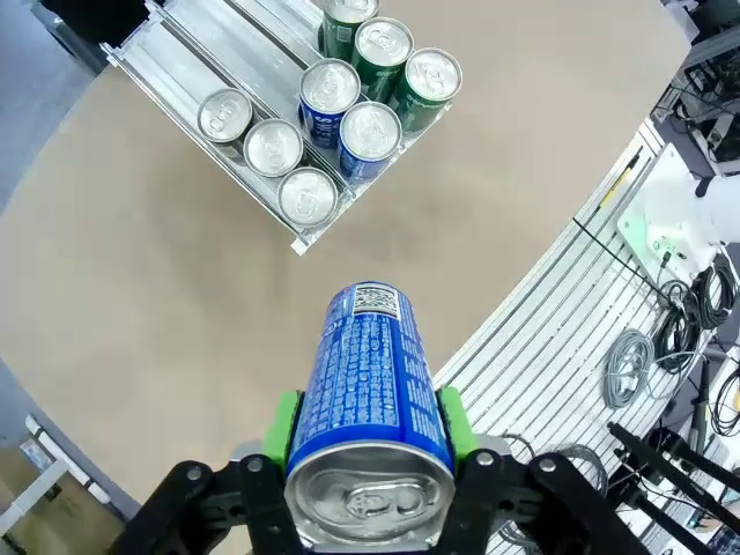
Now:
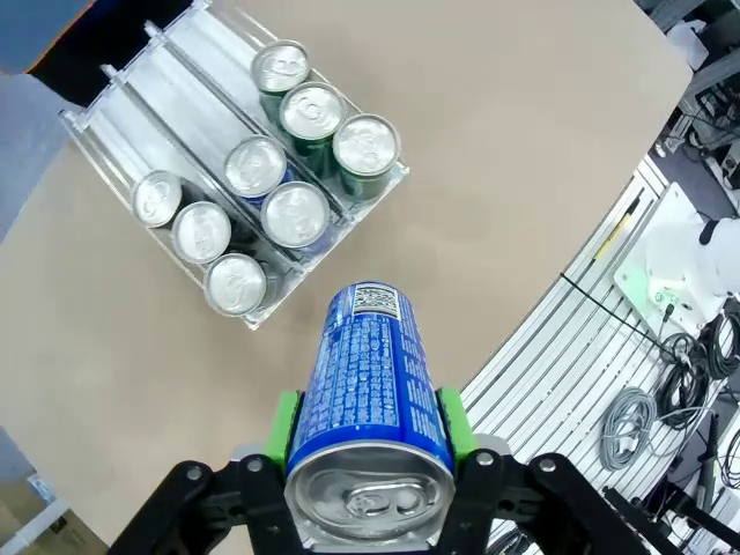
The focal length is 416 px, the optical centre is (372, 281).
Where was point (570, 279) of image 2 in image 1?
[579, 222]
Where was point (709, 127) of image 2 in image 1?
[697, 101]
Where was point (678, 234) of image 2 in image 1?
[675, 187]
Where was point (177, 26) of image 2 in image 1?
out of view
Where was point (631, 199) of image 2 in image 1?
[632, 155]
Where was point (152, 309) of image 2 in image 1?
[192, 237]
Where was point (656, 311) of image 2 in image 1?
[654, 258]
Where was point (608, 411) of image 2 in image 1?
[611, 350]
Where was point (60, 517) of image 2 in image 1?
[54, 484]
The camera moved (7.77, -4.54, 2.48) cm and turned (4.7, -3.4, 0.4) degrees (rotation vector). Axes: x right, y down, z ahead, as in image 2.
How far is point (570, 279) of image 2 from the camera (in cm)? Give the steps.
Match in image 1: (579, 222)
Lens distortion: too large to triangulate
Depth by eye ~ 61.6 cm
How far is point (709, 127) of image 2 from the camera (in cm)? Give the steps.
Match in image 1: (697, 101)
Lens distortion: too large to triangulate
Depth by eye ~ 128.0 cm
